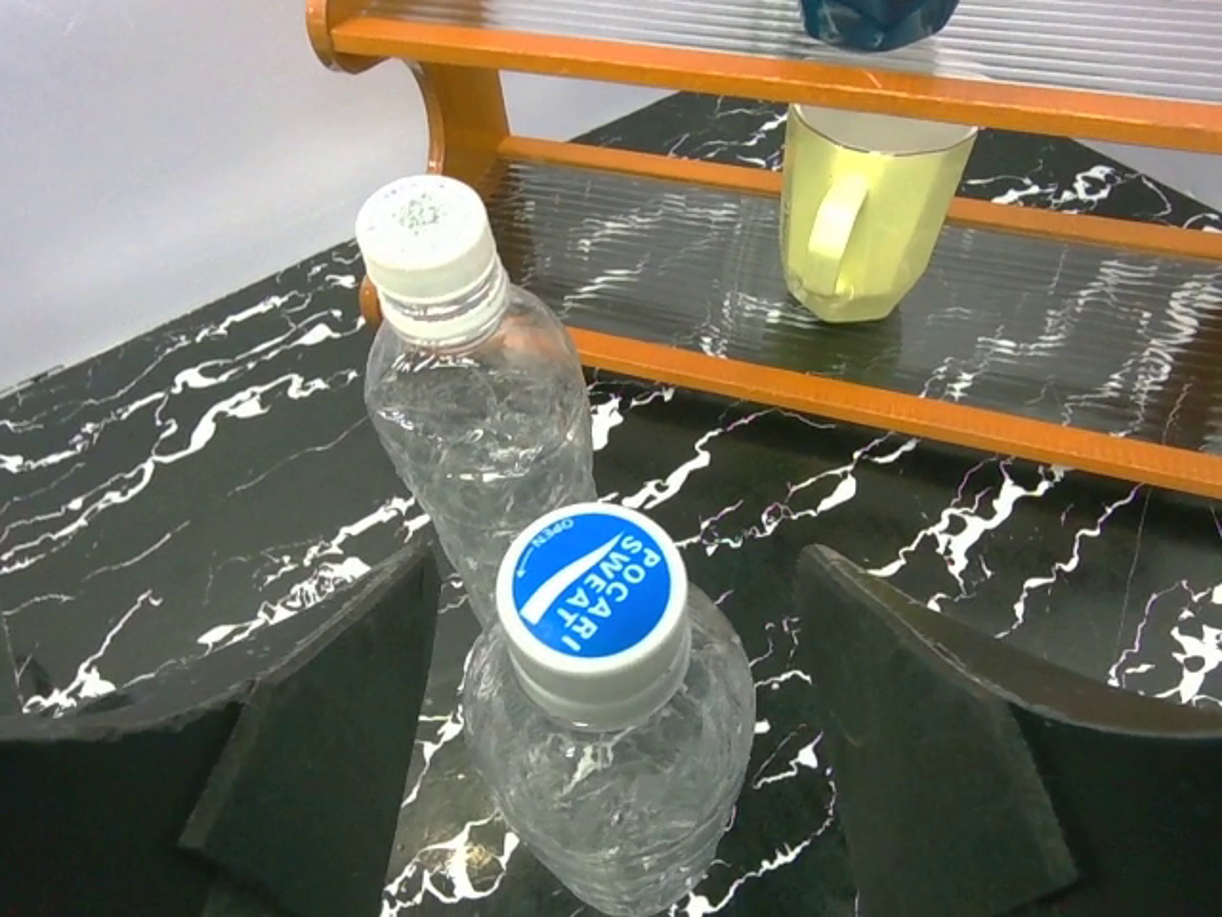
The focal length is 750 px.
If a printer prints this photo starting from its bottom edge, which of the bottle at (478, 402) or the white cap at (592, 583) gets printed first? the white cap
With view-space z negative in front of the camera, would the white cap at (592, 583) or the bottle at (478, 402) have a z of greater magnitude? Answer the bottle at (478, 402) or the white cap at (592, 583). the bottle
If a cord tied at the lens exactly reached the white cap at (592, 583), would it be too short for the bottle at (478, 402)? yes
